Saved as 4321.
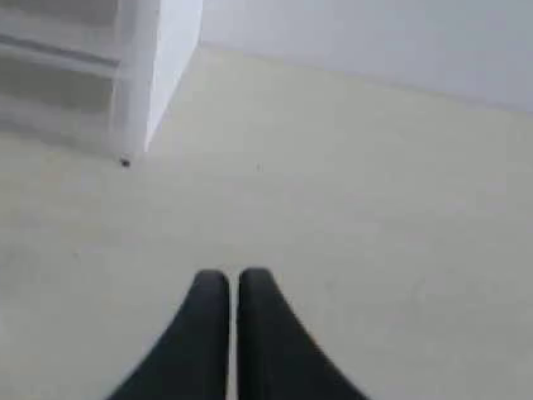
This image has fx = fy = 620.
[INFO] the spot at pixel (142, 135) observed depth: 0.469 m.
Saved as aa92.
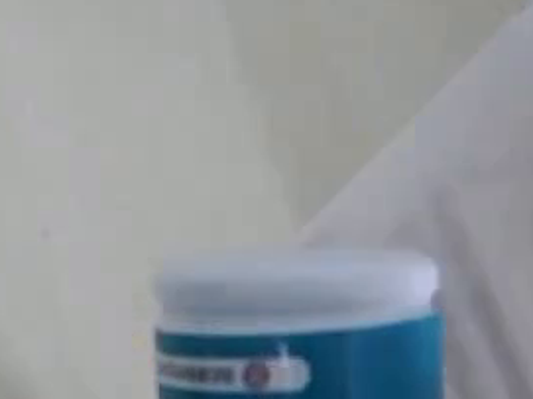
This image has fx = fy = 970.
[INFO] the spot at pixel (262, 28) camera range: 0.494 m.
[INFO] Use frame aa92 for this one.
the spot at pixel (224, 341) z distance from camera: 0.106 m.
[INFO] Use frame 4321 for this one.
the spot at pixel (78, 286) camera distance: 0.362 m.
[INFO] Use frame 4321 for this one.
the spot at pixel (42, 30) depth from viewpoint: 0.422 m.
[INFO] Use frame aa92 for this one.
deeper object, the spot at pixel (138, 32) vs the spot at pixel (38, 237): The spot at pixel (138, 32).
